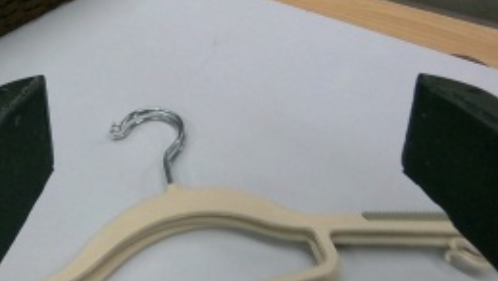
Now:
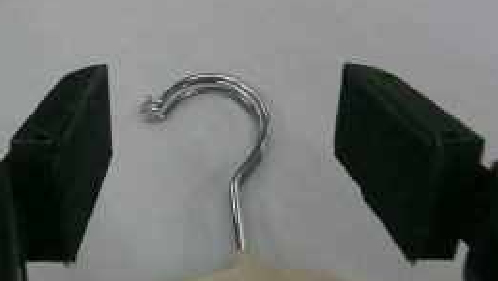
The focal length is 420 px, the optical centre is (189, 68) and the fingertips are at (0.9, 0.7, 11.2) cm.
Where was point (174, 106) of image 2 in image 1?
[130, 129]
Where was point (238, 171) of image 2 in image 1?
[168, 154]
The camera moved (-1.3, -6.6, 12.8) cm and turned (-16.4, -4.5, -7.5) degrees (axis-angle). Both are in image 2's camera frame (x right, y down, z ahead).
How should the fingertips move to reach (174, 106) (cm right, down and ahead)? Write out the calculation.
In image 1: (130, 129)
Lens distortion: small
Without the rotation = (130, 129) rotated by (16.4, 4.5, 7.5) degrees = (164, 2)
Disparity in y = 2 - 106 = -104 px
Pixels from centre = 2 - 68 = -66 px
Depth = (focal length * move down - pixels from centre * move ahead) / disparity = (420 * (-6.6) - (-66) * 12.8) / (-104) = (-2772 - (-844.8)) / (-104) = -1927.2 / (-104) = 18.5 cm
Right of the camera = (x - centre x) * depth / focal length = (174 - 189) * 18.5 / 420 = -0.7 cm
Down from the camera = (y - centre y) * depth / focal length = (106 - 68) * 18.5 / 420 = 1.7 cm
From the fingertips = (right, down, depth) - fingertips = (-0.7, 1.7, 18.5) - (0.9, 0.7, 11.2) = (-1.6, 1.0, 7.3) cm
Between the fingers? no
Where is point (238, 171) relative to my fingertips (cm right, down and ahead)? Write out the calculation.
In image 1: (168, 154)
Lens distortion: small
Without the rotation = (168, 154) rotated by (16.4, 4.5, 7.5) degrees = (198, 32)
Disparity in y = 32 - 171 = -139 px
Pixels from centre = 32 - 68 = -36 px
Depth = (focal length * move down - pixels from centre * move ahead) / disparity = (420 * (-6.6) - (-36) * 12.8) / (-139) = (-2772 - (-460.8)) / (-139) = -2311.2 / (-139) = 16.6 cm
Right of the camera = (x - centre x) * depth / focal length = (238 - 189) * 16.6 / 420 = 1.9 cm
Down from the camera = (y - centre y) * depth / focal length = (171 - 68) * 16.6 / 420 = 4.1 cm
From the fingertips = (right, down, depth) - fingertips = (1.9, 4.1, 16.6) - (0.9, 0.7, 11.2) = (1.0, 3.4, 5.4) cm
Between the fingers? no
